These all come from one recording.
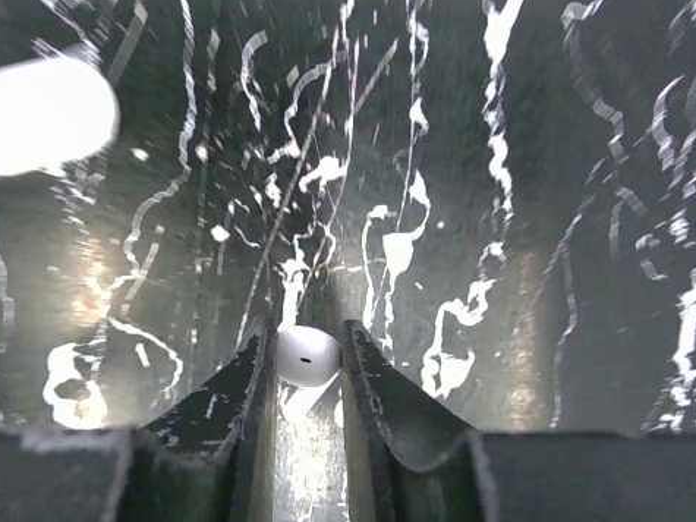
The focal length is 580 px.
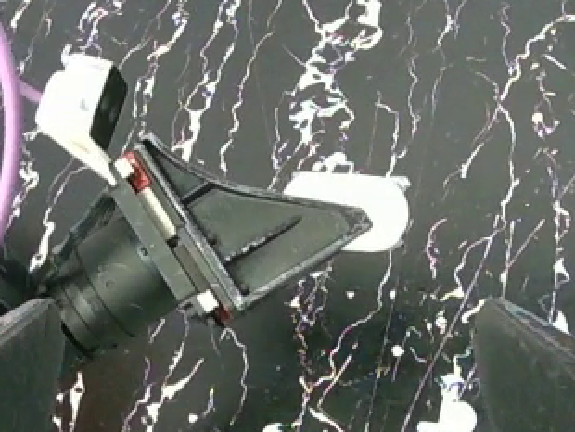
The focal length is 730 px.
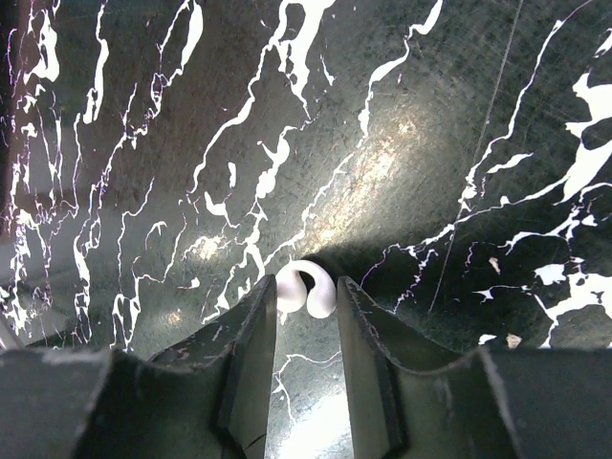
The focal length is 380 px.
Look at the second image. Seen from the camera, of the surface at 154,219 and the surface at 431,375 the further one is the surface at 431,375.
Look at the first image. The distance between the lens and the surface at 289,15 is 24.8 centimetres.
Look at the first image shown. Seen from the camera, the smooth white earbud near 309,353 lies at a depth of 14.8 centimetres.
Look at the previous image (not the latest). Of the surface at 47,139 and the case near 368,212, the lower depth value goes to the case near 368,212.
